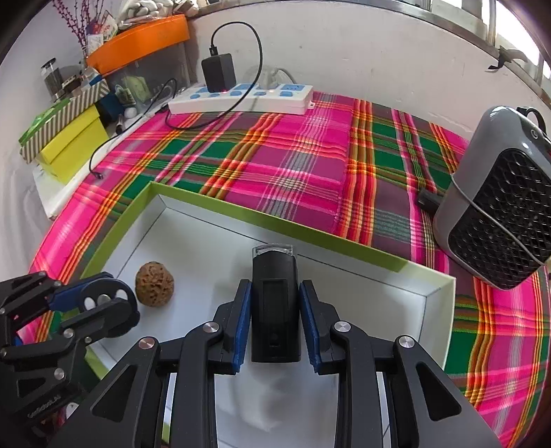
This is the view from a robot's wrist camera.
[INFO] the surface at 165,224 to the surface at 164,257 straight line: 3.4 cm
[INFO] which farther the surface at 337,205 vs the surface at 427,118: the surface at 427,118
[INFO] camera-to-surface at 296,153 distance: 22.2 cm
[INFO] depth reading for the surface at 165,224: 17.5 cm
